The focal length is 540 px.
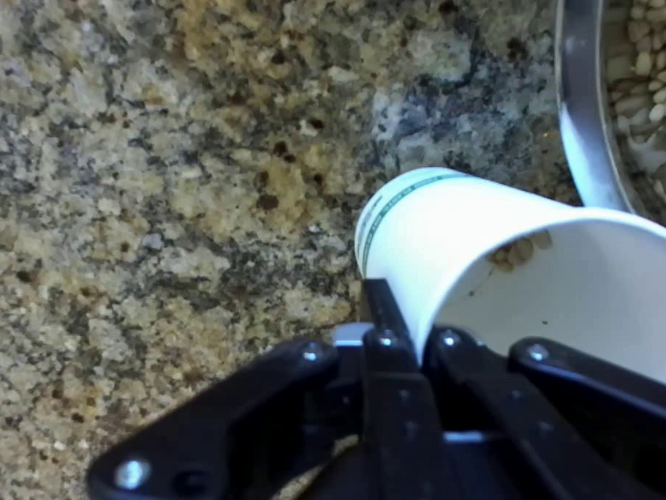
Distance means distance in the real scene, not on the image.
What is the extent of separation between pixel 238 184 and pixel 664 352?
16.9 cm

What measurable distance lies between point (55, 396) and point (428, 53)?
0.843 feet

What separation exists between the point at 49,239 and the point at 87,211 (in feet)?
0.084

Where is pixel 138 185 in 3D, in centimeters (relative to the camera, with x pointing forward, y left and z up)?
(23.9, 8.9, 2.9)

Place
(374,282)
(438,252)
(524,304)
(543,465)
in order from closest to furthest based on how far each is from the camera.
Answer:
(543,465) < (438,252) < (374,282) < (524,304)

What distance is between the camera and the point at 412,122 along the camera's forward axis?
0.763 ft

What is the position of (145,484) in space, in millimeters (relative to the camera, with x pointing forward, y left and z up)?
(80, 29, -36)

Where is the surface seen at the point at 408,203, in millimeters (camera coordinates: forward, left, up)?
(184, -25, 16)

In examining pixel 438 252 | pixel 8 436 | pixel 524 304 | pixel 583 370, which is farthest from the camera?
pixel 8 436

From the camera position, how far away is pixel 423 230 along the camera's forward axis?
160 mm

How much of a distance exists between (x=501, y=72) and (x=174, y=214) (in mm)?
154

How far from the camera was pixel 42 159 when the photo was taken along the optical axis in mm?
232

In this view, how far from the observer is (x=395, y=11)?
0.215 meters

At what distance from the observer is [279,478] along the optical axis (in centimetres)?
11.2

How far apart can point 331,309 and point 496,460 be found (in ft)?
0.576

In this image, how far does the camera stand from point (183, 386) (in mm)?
283

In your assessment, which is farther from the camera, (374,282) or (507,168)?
(507,168)

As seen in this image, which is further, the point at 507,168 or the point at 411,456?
the point at 507,168

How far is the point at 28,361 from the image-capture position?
27.5 centimetres

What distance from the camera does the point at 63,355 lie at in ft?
0.897

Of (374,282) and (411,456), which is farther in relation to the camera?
(374,282)

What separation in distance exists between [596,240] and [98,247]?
0.685ft

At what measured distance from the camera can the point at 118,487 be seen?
7.9cm
